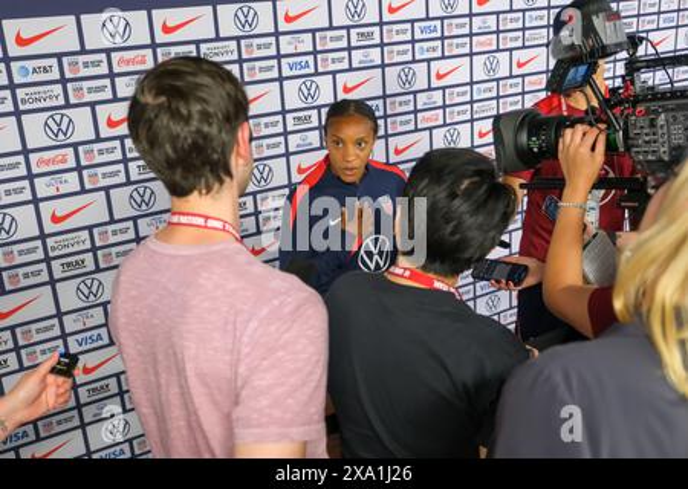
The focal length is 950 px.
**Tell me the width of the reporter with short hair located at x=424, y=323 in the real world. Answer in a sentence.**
I'd say 40 cm.

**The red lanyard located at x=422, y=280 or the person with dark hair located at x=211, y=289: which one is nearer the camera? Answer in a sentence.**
The person with dark hair is closest.

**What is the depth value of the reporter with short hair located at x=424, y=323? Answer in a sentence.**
It's about 181 cm away.

